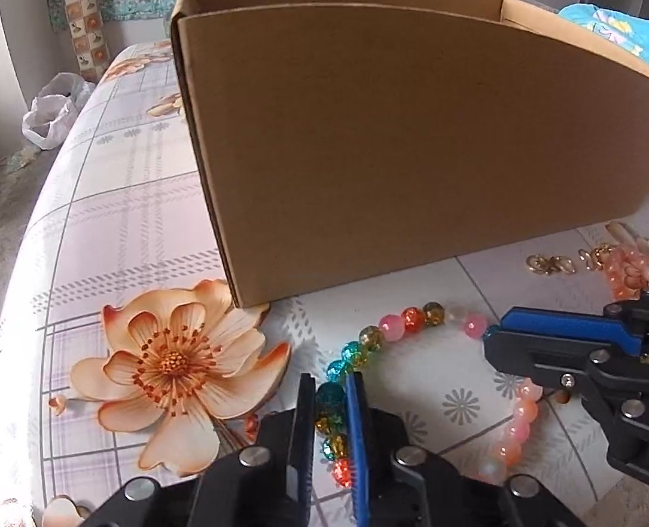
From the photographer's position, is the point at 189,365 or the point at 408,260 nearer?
the point at 189,365

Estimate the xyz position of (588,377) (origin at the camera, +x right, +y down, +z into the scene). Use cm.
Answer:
(8.4, 3.4, 9.0)

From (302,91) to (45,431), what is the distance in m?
0.166

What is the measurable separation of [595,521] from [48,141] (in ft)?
6.232

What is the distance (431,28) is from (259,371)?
0.465ft

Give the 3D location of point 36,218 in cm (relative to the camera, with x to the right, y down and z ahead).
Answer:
(-20.7, -3.8, 20.5)

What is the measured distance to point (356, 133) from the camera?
0.385 ft

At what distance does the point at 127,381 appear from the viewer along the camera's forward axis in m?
0.134

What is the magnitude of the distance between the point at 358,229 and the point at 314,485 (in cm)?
10.2

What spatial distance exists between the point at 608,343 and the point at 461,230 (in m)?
0.097

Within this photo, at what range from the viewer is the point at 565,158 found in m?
0.158

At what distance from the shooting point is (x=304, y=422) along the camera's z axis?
91 mm

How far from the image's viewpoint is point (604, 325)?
0.101 m

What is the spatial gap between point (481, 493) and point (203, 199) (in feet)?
0.678

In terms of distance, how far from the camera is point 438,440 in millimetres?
130

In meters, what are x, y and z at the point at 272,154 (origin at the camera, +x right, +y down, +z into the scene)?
(-0.016, -0.035, 0.113)

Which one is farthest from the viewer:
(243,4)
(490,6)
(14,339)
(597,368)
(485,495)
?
(490,6)

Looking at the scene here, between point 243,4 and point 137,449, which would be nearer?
point 137,449

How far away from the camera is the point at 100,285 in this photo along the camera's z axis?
0.545 ft

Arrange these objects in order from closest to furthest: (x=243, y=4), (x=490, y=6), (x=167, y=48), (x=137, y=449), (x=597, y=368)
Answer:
(x=597, y=368) → (x=137, y=449) → (x=243, y=4) → (x=490, y=6) → (x=167, y=48)

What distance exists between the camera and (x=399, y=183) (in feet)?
0.460

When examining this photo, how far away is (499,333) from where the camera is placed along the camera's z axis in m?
0.121

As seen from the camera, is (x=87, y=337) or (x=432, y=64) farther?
(x=87, y=337)
